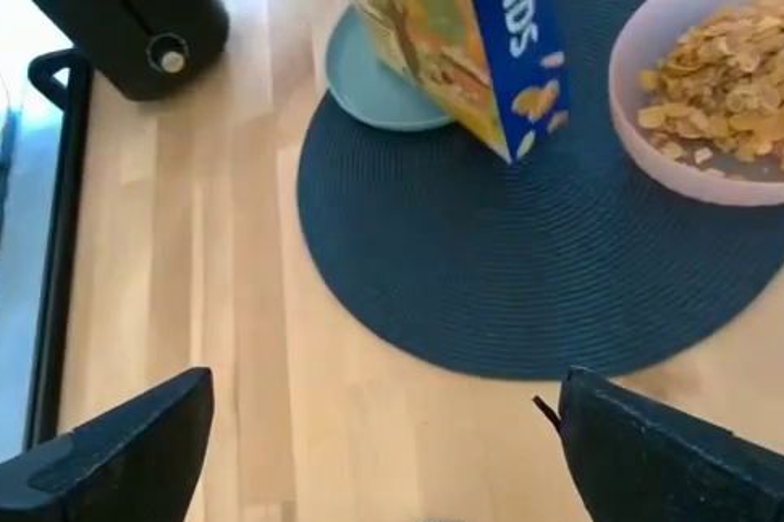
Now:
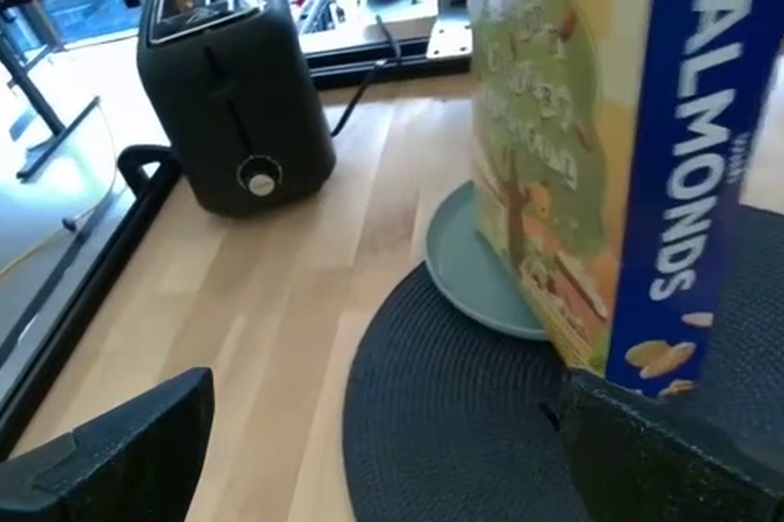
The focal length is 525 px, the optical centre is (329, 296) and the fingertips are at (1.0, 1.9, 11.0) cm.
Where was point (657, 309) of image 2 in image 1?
[520, 63]
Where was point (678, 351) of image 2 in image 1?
[549, 90]
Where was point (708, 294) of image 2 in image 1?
[552, 38]
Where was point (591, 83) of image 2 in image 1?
out of view
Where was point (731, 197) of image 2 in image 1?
out of view
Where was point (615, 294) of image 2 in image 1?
[486, 62]
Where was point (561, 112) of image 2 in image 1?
out of view
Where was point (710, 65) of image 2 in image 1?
out of view
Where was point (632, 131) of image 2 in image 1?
out of view
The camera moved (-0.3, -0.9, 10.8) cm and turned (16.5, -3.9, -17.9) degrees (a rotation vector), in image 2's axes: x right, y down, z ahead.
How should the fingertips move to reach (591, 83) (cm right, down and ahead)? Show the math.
In image 1: out of view, so can't triangulate
Depth by eye ≈ 19.3 cm
Right of the camera = (x − centre x) × depth ÷ focal length = (591 − 329) × 19.3 ÷ 525 = 9.6 cm
Down from the camera = (y − centre y) × depth ÷ focal length = (83 − 296) × 19.3 ÷ 525 = -7.8 cm
Offset = (right, down, depth) − fingertips = (9.6, -7.8, 19.3) − (1.0, 1.9, 11.0) = (8.6, -9.7, 8.3) cm
Is that point where the fingertips would close? no
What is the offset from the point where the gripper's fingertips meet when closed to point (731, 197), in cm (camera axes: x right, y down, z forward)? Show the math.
In image 1: out of view, so can't triangulate
Depth by eye ≈ 19.8 cm
Right of the camera ≈ 15.4 cm
Down from the camera ≈ -3.8 cm
Offset = (right, down, depth) − fingertips = (15.4, -3.8, 19.8) − (1.0, 1.9, 11.0) = (14.4, -5.7, 8.8) cm
Is that point where the fingertips would close? no
